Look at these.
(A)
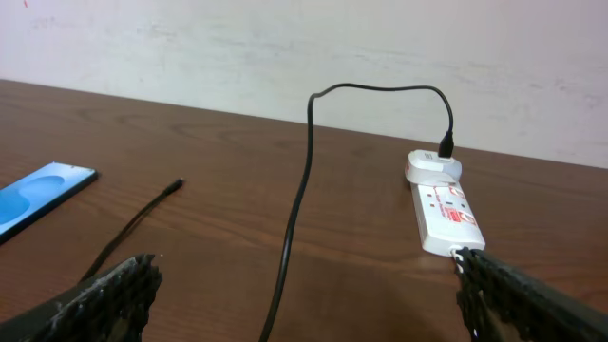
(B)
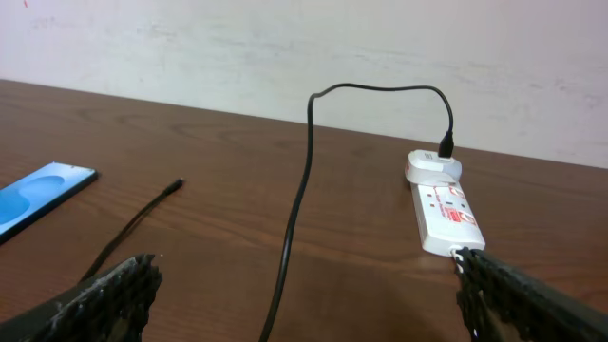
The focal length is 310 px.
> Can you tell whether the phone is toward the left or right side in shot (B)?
Left.
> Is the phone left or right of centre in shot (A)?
Left.
